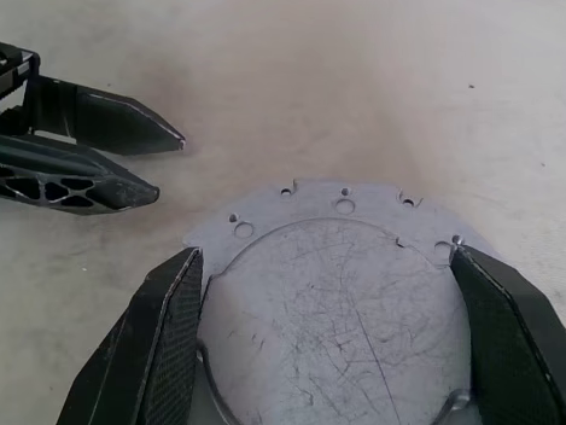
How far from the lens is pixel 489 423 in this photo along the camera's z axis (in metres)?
0.084

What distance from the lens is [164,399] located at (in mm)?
72

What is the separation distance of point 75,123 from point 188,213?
68 millimetres

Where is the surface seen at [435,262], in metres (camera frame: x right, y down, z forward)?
(0.034, 0.011, 0.108)

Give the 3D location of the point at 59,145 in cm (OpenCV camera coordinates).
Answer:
(-7.6, -2.3, 15.8)

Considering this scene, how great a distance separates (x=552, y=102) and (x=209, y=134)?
0.492 feet

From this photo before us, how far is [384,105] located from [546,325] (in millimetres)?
154

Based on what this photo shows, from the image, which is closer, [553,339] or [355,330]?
[553,339]

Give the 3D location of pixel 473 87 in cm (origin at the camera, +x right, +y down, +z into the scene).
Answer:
(8.6, -5.6, 21.1)

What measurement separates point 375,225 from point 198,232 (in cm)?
4.4

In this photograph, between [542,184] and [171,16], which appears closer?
[542,184]

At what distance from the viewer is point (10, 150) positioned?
15.3 cm

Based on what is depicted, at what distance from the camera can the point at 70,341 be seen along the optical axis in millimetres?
163

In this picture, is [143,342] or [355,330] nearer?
[143,342]

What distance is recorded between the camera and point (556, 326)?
0.074m

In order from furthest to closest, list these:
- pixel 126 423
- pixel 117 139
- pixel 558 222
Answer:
pixel 117 139 > pixel 558 222 > pixel 126 423

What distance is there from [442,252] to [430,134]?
0.100 meters

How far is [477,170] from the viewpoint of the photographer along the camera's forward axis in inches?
7.10

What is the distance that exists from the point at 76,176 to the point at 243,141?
0.262 ft

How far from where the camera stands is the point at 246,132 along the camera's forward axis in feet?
0.710

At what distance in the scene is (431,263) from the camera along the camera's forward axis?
10.8cm

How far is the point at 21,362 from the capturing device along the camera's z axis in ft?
0.523

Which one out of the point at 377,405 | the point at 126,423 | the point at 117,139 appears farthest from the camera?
the point at 117,139
